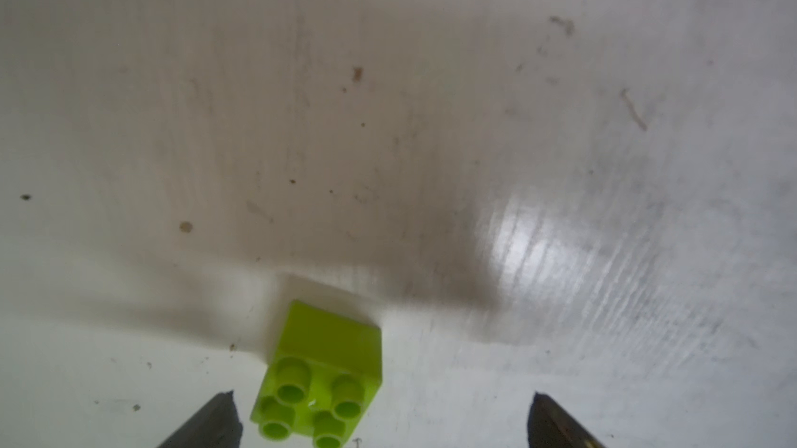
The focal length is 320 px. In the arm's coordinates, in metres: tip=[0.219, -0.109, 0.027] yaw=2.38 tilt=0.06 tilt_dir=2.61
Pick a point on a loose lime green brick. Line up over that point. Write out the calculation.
Loose lime green brick: at (322, 385)
Spot straight below the gripper: (379, 358)
Offset right in the picture ~ -0.016 m
Offset up in the picture ~ 0.011 m (as if seen from straight overhead; perspective puts the point's pixel below the landing spot)
Picture right, in the arm's axes = (cos(yaw), sin(yaw)) = (cos(2.38), sin(2.38)) = (-0.724, 0.690)
Picture up, in the arm's axes = (-sin(yaw), cos(yaw)) = (-0.690, -0.724)
Move = offset right * picture right + offset up * picture up = -0.016 * (-0.724, 0.690) + 0.011 * (-0.690, -0.724) = (0.004, -0.019) m
Goal = tip + move = (0.219, -0.109) + (0.004, -0.019) = (0.223, -0.128) m
Length of the move = sqrt(0.004**2 + (-0.019)**2) = 0.019 m
Already lined up (within 0.02 m)? 0.019 < 0.02, so yes
